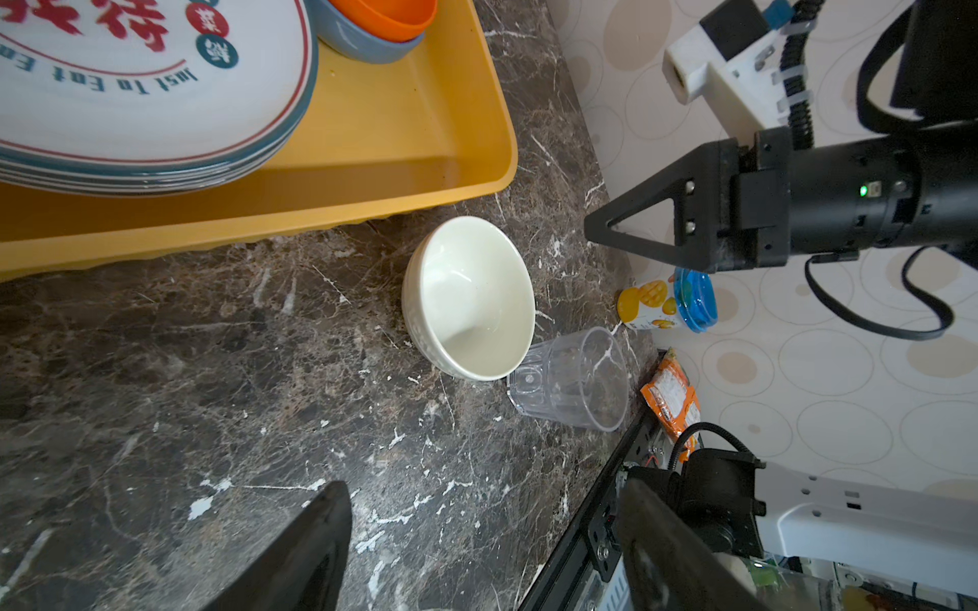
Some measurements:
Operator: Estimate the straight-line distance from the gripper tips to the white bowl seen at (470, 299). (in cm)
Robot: 22.0
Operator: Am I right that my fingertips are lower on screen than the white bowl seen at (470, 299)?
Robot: yes
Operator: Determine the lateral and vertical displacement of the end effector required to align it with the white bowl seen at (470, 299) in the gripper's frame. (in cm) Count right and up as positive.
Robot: [-0.9, -4.5]
